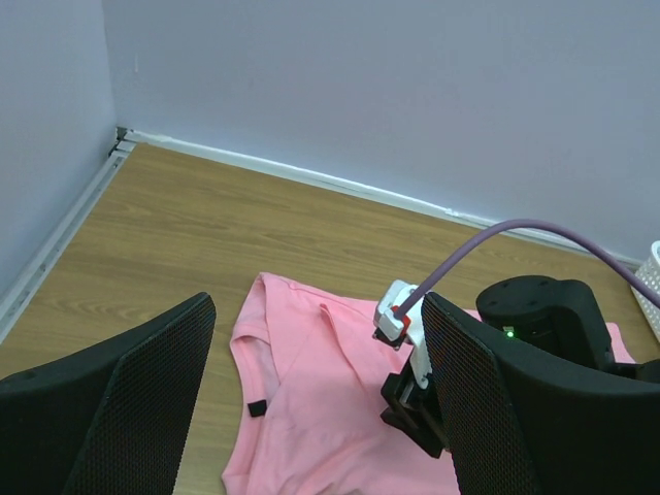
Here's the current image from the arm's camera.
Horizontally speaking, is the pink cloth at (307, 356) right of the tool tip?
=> No.
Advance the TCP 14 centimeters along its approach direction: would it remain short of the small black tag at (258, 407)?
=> No.
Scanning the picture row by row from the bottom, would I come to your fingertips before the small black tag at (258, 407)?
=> No.
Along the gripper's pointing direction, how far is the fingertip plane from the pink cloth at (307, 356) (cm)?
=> 12.3 centimeters.
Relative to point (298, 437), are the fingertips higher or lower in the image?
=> Higher.
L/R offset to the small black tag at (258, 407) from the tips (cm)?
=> Left 7.2 centimeters.
